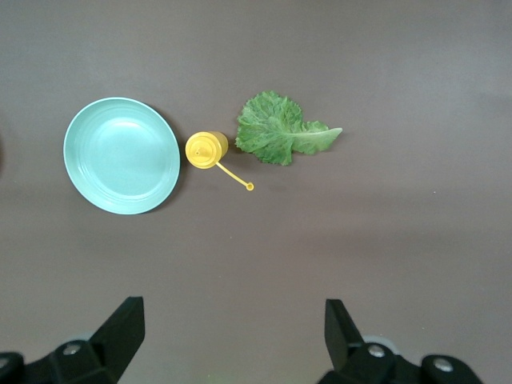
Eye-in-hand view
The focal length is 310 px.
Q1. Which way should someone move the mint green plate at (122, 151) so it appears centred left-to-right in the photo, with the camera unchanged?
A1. Right.

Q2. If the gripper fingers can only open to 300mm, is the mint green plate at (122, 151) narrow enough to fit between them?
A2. Yep.

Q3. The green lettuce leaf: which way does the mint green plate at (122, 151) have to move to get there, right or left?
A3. Right.

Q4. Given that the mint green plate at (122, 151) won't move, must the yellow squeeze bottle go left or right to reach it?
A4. Left.

